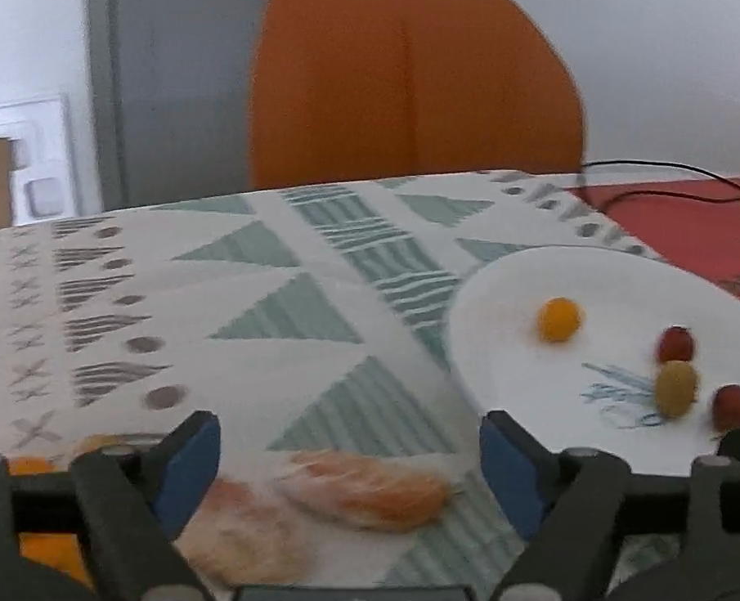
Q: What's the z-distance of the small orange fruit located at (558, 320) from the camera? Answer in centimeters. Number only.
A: 32.2
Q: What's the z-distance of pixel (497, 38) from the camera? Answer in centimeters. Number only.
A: 76.9
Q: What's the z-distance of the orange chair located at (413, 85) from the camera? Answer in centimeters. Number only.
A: 76.2
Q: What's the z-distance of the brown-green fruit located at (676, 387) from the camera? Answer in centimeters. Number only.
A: 27.0
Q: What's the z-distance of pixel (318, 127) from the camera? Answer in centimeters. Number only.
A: 67.0
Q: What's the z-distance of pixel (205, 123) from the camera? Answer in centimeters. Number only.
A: 157.7
